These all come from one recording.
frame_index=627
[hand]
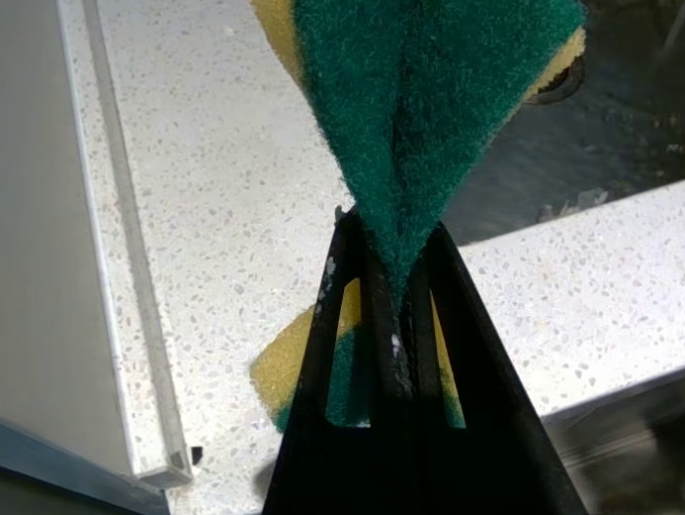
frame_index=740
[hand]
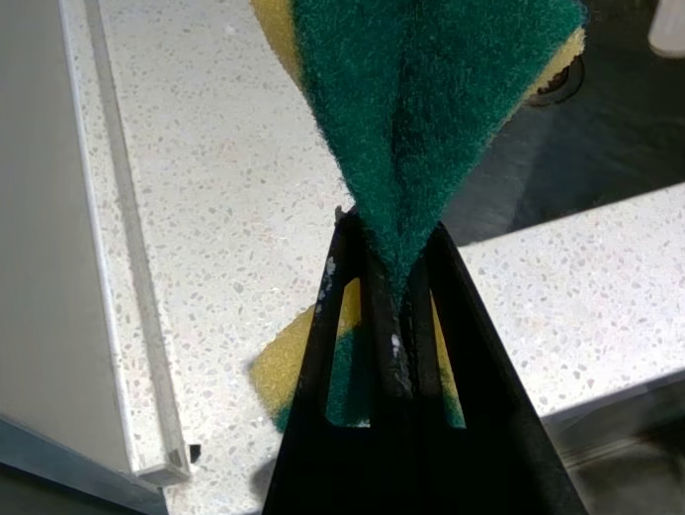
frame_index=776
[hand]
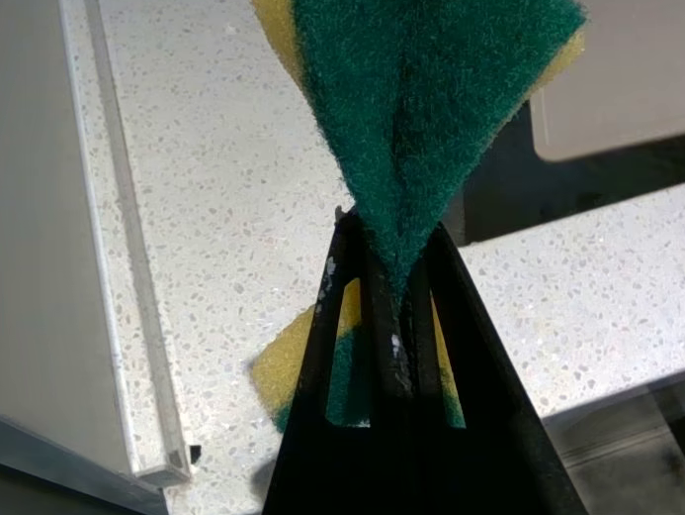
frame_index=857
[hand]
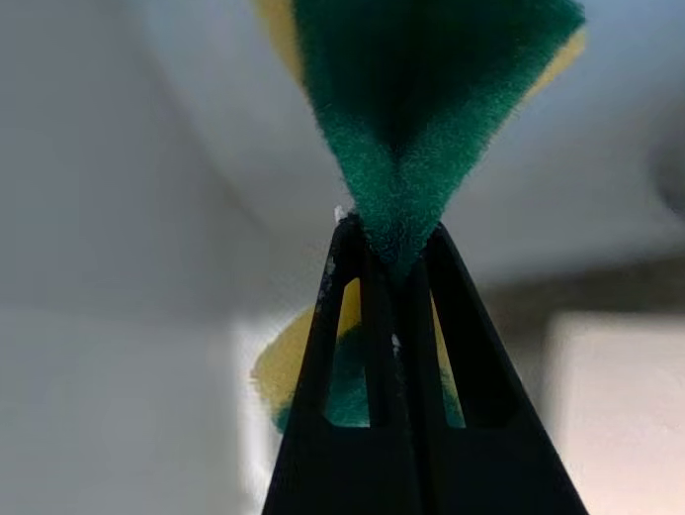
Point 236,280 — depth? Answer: Approximately 0.626 m.
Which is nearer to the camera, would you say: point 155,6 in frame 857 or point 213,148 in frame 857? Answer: Point 155,6 in frame 857.
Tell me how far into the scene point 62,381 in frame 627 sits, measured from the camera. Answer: Approximately 0.241 m.
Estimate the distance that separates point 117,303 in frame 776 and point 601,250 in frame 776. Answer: Approximately 0.262 m.
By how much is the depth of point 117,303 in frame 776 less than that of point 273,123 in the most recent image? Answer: 0.251 m.
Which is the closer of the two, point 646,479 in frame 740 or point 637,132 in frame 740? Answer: Point 637,132 in frame 740.
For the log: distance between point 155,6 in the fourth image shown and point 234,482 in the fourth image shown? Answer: Approximately 0.394 m.
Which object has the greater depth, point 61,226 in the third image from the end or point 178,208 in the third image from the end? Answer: Point 178,208 in the third image from the end.
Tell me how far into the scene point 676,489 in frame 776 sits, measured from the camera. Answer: Approximately 1.005 m.
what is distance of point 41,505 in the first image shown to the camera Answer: Approximately 0.244 m.
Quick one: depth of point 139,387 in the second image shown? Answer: Approximately 0.307 m.
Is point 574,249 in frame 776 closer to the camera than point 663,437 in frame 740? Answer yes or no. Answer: Yes.
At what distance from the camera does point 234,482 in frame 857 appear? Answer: Approximately 0.559 m.
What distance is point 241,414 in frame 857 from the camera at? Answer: Approximately 0.593 m.
